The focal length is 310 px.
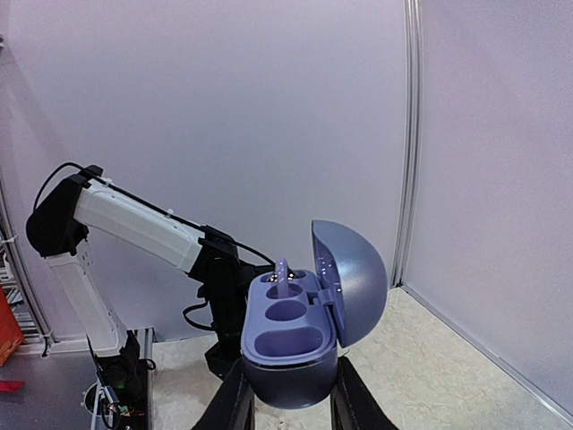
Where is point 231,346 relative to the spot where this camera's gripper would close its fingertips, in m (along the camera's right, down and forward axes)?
(-0.089, 0.153, 0.347)

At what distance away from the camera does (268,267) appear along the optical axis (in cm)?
48.4

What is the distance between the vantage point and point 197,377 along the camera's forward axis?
0.551 metres

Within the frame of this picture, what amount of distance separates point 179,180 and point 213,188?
0.249 feet

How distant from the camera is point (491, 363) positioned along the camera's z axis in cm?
52.3

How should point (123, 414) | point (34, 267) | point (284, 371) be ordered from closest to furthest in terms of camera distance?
1. point (284, 371)
2. point (123, 414)
3. point (34, 267)

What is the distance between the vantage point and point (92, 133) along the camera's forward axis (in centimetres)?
51.5

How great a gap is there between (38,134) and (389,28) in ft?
2.833

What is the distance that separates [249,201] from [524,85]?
64.0 cm

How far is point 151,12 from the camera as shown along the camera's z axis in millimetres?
478

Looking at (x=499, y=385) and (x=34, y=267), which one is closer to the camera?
(x=499, y=385)

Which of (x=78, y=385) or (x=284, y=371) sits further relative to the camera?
(x=78, y=385)

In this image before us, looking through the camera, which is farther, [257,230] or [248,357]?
[257,230]

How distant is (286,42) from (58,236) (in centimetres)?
57.0

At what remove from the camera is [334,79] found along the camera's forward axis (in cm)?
65.7

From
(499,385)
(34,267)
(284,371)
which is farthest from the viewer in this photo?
(34,267)

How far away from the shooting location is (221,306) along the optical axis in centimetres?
42.3

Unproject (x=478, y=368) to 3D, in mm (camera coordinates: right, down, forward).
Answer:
(416, 338, 517)

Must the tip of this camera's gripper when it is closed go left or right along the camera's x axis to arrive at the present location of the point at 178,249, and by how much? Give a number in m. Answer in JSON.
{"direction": "left", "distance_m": 0.142}

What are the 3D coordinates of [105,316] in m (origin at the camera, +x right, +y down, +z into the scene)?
(-0.280, 0.157, 0.393)

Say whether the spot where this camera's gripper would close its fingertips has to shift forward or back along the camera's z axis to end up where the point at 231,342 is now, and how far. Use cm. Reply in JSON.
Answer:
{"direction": "forward", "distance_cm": 34.6}

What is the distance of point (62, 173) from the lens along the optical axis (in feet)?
1.681

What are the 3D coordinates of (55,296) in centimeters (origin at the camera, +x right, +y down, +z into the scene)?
(-56.4, 20.2, 57.6)

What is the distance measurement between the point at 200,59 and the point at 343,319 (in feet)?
2.017

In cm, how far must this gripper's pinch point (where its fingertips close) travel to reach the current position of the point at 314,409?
49.5

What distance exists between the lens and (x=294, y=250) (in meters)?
0.758

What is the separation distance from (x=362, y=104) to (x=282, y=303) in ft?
2.301
